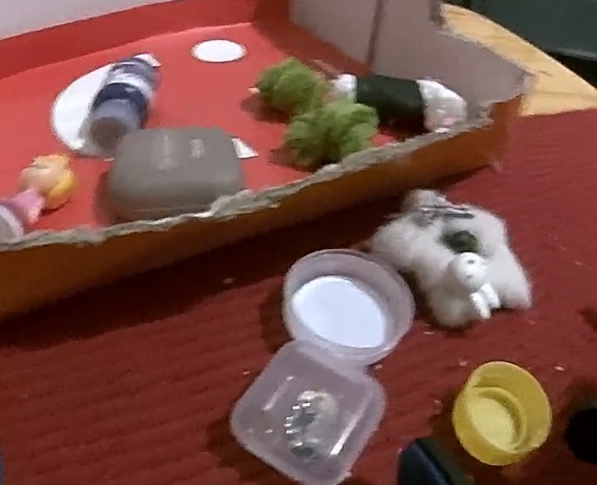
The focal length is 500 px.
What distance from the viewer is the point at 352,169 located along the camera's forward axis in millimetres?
145

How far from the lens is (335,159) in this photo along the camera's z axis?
8.18 inches

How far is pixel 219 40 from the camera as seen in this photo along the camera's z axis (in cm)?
31.8

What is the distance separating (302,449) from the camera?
0.105 metres

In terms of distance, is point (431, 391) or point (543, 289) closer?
point (431, 391)

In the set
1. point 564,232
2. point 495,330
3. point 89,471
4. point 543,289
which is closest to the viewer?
point 89,471

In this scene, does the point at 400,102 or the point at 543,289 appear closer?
the point at 543,289

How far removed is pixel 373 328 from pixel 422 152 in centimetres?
6.2

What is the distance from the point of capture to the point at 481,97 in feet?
0.828

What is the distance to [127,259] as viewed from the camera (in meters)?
0.134

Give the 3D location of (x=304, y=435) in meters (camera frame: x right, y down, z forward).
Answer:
(0.002, 0.043, 0.106)

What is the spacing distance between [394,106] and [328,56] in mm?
105

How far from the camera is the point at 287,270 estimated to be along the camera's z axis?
0.174 meters

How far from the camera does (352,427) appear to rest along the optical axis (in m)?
0.115

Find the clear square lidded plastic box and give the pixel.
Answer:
(306, 423)

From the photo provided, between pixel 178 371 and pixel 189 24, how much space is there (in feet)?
0.866

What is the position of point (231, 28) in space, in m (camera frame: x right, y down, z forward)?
(-0.042, -0.155, 0.333)

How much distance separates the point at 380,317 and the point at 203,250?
0.063 m
